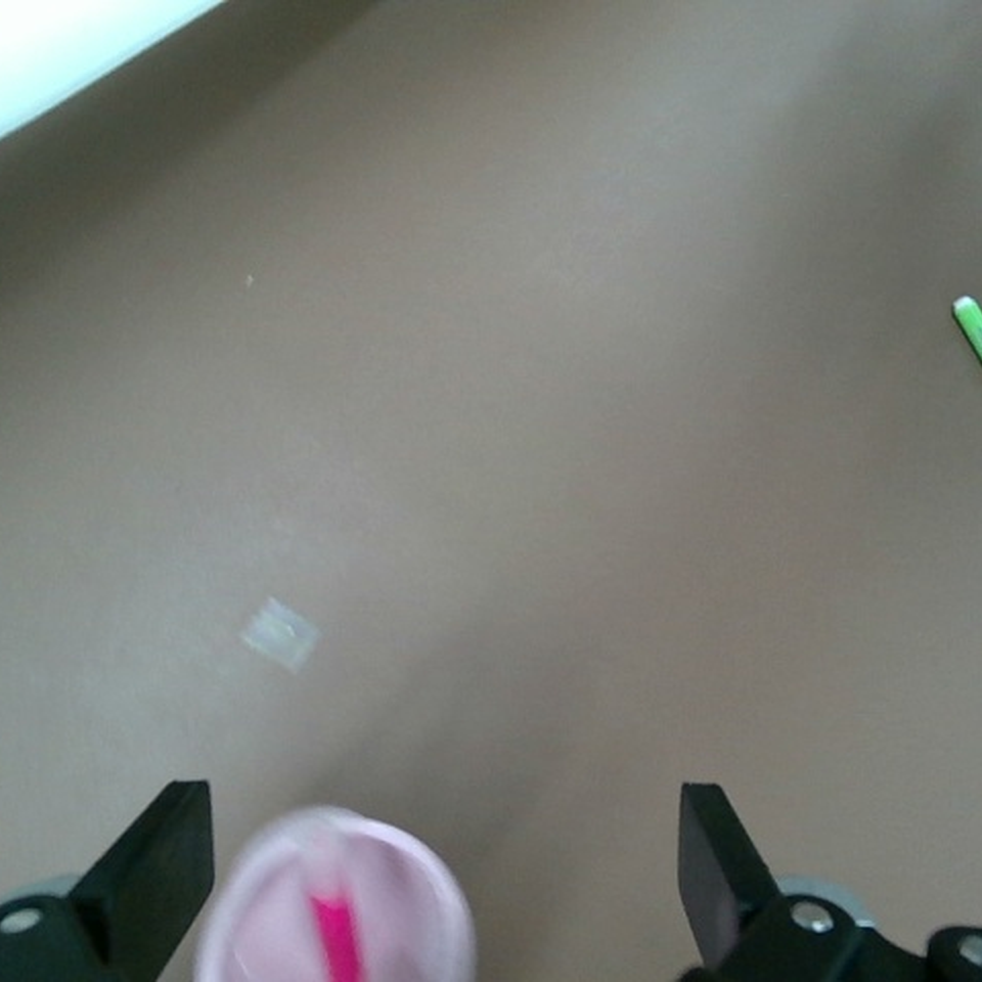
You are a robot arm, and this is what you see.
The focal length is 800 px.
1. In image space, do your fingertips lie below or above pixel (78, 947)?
above
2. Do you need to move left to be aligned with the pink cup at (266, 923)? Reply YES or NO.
YES
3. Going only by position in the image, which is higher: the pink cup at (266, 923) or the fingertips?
the fingertips
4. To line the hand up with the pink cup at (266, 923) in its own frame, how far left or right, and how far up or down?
0.082 m to the left / 0.118 m down
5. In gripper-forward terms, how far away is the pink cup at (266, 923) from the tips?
0.138 m
